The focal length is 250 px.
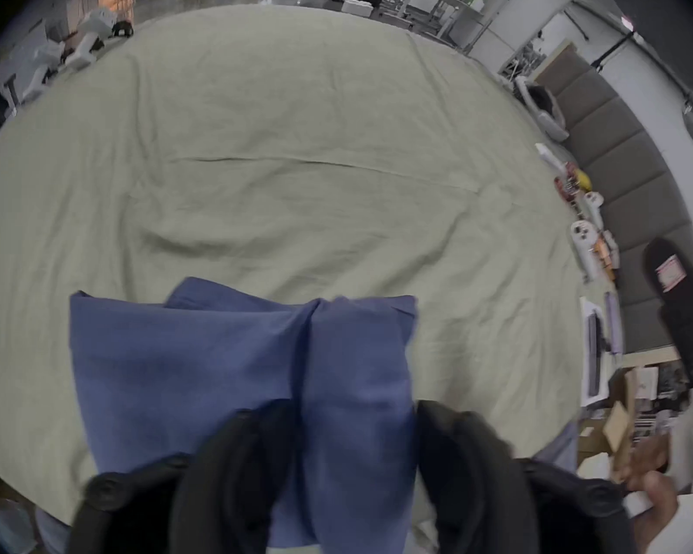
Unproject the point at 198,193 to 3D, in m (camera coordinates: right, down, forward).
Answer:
(-0.128, -0.074, 0.184)

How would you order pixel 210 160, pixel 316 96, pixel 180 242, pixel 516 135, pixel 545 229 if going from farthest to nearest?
pixel 516 135
pixel 545 229
pixel 316 96
pixel 210 160
pixel 180 242

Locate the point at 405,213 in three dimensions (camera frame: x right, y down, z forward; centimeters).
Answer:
(5.9, -6.5, 24.1)

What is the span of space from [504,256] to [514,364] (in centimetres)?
13.5

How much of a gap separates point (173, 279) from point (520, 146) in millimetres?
658

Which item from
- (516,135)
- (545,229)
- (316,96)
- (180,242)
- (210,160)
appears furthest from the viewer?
(516,135)

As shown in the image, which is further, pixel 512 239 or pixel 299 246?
pixel 512 239

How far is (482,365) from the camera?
217 mm

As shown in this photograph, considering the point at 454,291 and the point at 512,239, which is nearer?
the point at 454,291

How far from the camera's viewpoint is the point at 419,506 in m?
0.15

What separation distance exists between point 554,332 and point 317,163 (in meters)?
0.39

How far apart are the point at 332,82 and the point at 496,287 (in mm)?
355

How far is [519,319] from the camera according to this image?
9.99 inches

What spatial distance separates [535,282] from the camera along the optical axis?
0.938ft

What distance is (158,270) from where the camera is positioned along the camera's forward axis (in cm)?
15.5

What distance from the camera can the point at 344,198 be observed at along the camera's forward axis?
224 mm

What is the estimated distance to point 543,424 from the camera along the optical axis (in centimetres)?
22.4

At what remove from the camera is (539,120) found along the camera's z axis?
1.750 feet

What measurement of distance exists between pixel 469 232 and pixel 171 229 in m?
0.30

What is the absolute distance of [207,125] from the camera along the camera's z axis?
0.689 ft

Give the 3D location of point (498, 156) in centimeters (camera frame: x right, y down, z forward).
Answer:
(26.8, -22.4, 35.9)

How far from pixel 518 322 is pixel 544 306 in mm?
82

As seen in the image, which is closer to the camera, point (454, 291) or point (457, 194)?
point (454, 291)
